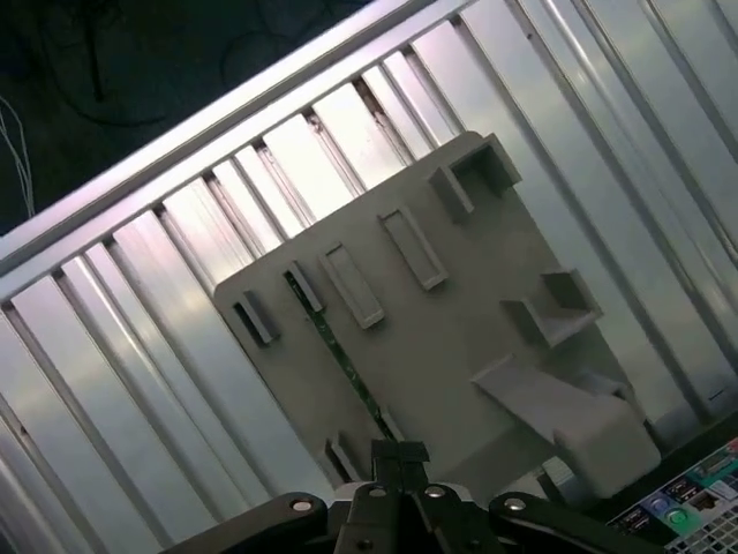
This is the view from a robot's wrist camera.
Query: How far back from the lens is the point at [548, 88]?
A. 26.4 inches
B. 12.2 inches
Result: B
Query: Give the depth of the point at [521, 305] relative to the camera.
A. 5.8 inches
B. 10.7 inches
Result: B
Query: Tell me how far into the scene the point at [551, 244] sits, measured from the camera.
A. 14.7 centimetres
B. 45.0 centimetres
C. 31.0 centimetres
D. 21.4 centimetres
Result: C
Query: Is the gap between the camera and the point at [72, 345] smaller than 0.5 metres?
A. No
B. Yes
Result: B
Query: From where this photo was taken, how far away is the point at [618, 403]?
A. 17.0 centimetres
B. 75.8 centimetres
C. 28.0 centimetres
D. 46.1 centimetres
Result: A
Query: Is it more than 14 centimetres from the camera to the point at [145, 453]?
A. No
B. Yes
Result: B
